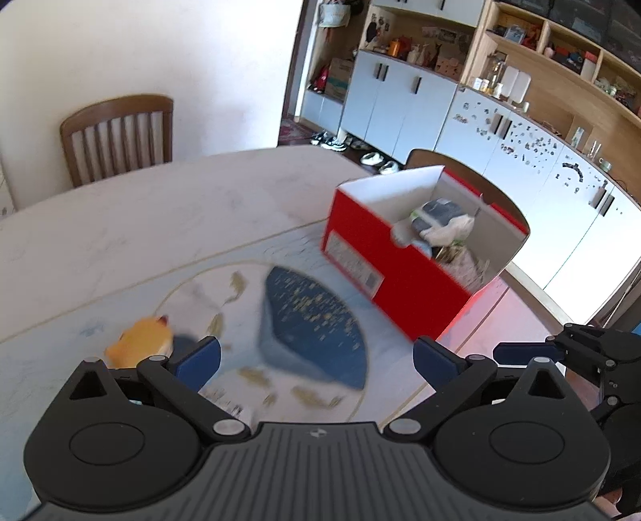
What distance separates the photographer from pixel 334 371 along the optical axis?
30.5 centimetres

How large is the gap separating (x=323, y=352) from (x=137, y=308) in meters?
0.222

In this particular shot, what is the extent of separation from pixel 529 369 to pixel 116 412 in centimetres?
12.1

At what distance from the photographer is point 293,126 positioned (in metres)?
2.917

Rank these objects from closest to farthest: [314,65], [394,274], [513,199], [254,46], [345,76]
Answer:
1. [394,274]
2. [254,46]
3. [513,199]
4. [345,76]
5. [314,65]

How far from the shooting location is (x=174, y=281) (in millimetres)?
344

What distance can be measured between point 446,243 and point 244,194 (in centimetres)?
34.7

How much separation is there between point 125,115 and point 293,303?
1.009 meters

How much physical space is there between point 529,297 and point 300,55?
3050 mm

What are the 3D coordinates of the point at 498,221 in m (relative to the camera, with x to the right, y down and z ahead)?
(0.319, -0.081, 0.456)

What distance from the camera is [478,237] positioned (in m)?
0.501

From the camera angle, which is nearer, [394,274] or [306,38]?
[394,274]

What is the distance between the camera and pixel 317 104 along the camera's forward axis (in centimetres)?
274.3

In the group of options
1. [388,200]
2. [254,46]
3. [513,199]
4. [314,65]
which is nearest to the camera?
[388,200]

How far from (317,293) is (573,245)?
191.3 cm

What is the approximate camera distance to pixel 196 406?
0.069 meters

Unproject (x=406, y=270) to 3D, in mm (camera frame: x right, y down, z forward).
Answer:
(98, 3, 322)

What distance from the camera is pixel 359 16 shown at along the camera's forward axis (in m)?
2.105

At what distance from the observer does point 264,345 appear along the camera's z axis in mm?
312

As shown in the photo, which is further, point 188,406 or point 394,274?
point 394,274

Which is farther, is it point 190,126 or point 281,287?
point 190,126

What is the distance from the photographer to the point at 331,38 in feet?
7.823

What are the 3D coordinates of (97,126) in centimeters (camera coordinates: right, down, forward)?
(-80.6, -51.6, 78.8)
